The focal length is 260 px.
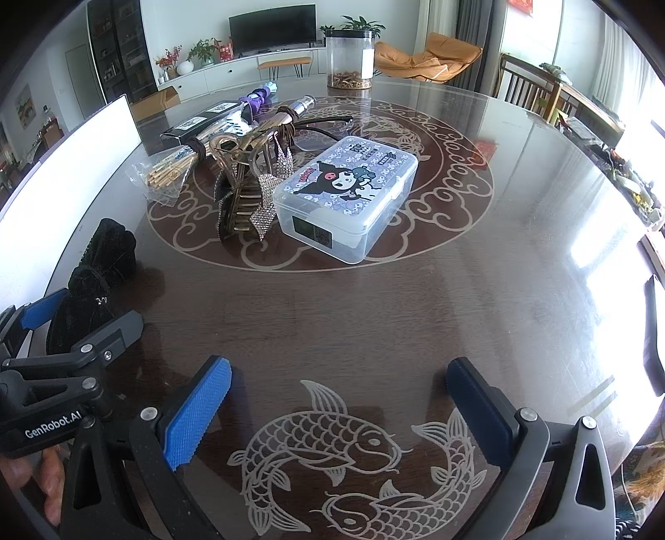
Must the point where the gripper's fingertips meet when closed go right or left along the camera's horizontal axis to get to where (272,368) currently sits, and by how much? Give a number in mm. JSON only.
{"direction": "left", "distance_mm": 32}

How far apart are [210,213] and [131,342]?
0.11 meters

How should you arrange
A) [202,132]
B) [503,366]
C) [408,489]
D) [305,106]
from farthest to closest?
1. [305,106]
2. [202,132]
3. [503,366]
4. [408,489]

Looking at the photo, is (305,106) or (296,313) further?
(305,106)

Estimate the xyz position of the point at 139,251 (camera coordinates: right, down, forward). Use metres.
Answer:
(-0.157, -0.028, 0.158)

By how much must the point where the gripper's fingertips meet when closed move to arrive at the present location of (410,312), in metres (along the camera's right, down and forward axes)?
(0.038, -0.022, 0.003)

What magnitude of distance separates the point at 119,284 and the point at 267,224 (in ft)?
0.42

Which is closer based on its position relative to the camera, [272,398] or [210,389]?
[210,389]

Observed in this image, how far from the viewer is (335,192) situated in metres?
0.13

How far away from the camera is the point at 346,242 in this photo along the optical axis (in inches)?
5.23

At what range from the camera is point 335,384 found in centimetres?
11.3

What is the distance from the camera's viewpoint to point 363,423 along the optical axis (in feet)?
0.34

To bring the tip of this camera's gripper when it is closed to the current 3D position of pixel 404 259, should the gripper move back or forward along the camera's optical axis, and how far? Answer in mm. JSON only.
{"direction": "forward", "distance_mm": 21}

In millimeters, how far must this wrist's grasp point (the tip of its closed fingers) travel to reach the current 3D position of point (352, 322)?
19

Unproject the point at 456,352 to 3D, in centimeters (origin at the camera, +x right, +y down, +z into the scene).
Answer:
(6.2, 3.5, 12.0)

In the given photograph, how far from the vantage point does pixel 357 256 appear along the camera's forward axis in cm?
14.1

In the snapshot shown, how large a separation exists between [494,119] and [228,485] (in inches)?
22.62

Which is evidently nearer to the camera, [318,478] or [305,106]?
[318,478]

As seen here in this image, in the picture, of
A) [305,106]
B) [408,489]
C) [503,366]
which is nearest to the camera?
[408,489]

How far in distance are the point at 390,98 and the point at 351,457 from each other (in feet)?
1.49

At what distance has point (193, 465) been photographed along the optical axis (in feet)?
0.29

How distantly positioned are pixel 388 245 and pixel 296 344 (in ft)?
0.27

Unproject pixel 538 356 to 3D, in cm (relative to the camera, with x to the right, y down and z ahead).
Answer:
(12.1, 4.3, 11.5)

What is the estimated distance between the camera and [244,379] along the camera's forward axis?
0.370 ft

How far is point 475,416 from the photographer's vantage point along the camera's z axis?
0.255 ft

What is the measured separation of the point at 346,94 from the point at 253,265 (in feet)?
1.18

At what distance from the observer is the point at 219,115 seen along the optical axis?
224 mm
